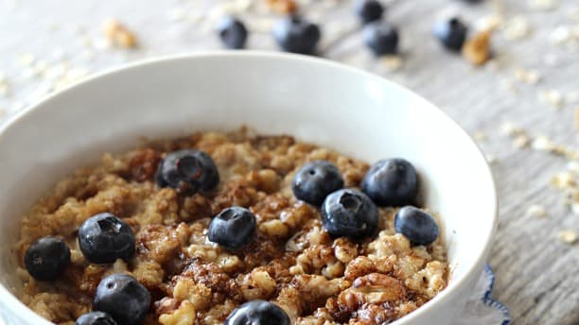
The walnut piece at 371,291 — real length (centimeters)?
1.8cm.
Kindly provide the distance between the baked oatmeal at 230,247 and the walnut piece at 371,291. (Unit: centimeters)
4.4cm.
